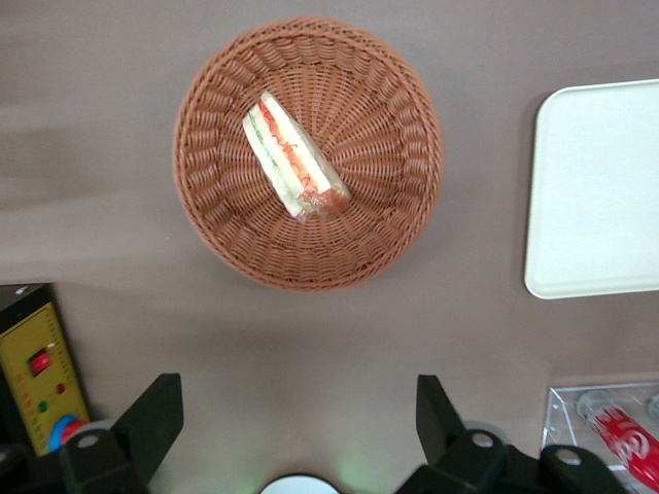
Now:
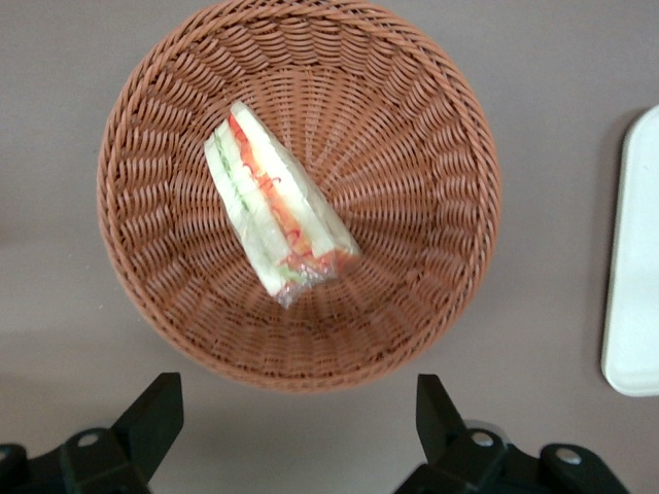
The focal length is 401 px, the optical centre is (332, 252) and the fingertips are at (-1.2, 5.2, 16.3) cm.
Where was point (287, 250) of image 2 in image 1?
[303, 189]
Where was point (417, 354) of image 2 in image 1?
[389, 265]
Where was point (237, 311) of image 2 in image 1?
[264, 239]
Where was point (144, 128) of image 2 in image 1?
[203, 110]
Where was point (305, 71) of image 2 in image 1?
[310, 68]
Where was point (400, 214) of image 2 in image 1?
[377, 169]
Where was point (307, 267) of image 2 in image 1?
[315, 198]
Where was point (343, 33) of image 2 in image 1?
[336, 45]
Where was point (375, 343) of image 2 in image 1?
[361, 258]
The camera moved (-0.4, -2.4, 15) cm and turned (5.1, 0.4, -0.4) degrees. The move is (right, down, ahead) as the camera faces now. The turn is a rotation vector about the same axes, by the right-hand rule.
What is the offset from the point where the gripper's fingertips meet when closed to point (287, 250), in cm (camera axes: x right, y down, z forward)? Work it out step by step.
Match in image 1: (303, 189)
Lens distortion: small
With the camera's turn undone = (303, 189) rotated by (-5.1, -0.4, 0.4) degrees = (301, 225)
Disparity in y = 225 - 250 = -25 px
Pixels from centre = 225 - 252 = -27 px
Depth = (focal length × move down - pixels from centre × move ahead) / disparity = (401 × (-2.4) - (-27) × 15) / (-25) = (-962.4 - (-405)) / (-25) = -557.4 / (-25) = 22.3 cm
Right of the camera = (x - centre x) × depth / focal length = (287 - 332) × 22.3 / 401 = -2.5 cm
Down from the camera = (y - centre y) × depth / focal length = (250 - 252) × 22.3 / 401 = -0.1 cm
From the fingertips = (right, down, depth) - fingertips = (-2.5, -0.1, 22.3) - (-1.2, 5.2, 16.3) = (-1.3, -5.3, 6.0) cm
Between the fingers? no
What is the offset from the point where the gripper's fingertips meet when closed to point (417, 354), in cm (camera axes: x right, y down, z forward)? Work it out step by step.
Match in image 1: (389, 265)
Lens distortion: small
With the camera's turn undone = (389, 265) rotated by (-5.1, -0.4, 0.4) degrees = (386, 301)
Disparity in y = 301 - 354 = -53 px
Pixels from centre = 301 - 252 = 49 px
Depth = (focal length × move down - pixels from centre × move ahead) / disparity = (401 × (-2.4) - 49 × 15) / (-53) = (-962.4 - 735) / (-53) = -1697.4 / (-53) = 32.0 cm
Right of the camera = (x - centre x) × depth / focal length = (417 - 332) × 32.0 / 401 = 6.8 cm
Down from the camera = (y - centre y) × depth / focal length = (354 - 252) × 32.0 / 401 = 8.1 cm
From the fingertips = (right, down, depth) - fingertips = (6.8, 8.1, 32.0) - (-1.2, 5.2, 16.3) = (8.0, 2.9, 15.7) cm
Between the fingers? no
